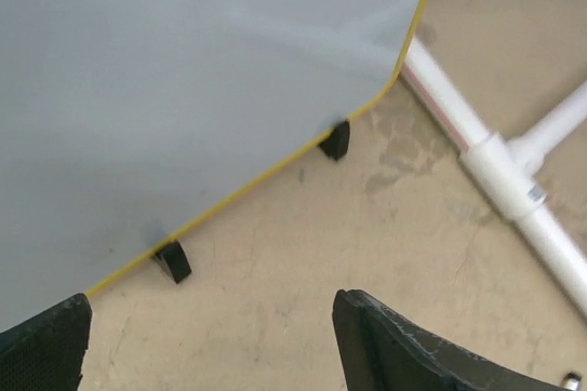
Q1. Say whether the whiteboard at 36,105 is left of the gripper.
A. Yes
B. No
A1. A. Yes

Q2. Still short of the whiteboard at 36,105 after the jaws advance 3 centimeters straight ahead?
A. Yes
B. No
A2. A. Yes

